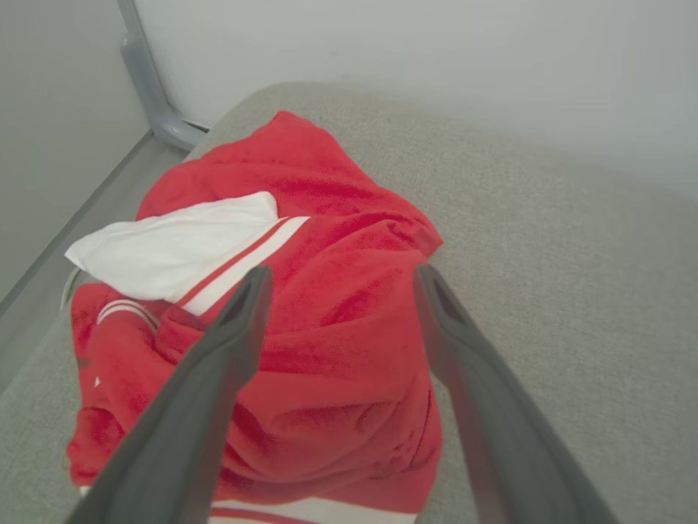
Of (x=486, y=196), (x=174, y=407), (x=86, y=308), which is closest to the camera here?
(x=174, y=407)

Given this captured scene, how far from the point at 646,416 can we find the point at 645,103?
1.207ft

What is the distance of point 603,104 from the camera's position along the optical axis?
410 mm

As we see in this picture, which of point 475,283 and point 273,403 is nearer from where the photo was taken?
point 273,403

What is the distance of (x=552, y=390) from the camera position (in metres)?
0.219

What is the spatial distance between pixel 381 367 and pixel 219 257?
11.2 cm

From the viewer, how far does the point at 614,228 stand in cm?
30.6

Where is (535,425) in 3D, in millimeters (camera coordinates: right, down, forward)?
(32, 28, 60)

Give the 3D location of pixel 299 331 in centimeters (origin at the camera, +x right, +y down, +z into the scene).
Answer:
(-2.3, 3.2, 16.5)

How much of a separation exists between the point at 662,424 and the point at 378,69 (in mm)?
485

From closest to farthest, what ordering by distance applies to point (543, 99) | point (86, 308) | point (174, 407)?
point (174, 407) → point (86, 308) → point (543, 99)

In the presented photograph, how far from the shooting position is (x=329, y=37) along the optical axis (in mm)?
477

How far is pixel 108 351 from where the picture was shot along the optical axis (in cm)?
17.5

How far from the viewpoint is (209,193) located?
265 mm

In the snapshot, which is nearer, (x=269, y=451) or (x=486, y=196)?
(x=269, y=451)

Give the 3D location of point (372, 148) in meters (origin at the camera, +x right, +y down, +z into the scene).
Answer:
(0.022, -0.108, 0.332)

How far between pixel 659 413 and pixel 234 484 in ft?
0.835

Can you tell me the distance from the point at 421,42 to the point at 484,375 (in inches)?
18.85

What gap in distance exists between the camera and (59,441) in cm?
19.5

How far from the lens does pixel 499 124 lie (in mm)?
479

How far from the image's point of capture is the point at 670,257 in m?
0.294

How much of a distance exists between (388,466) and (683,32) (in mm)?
487
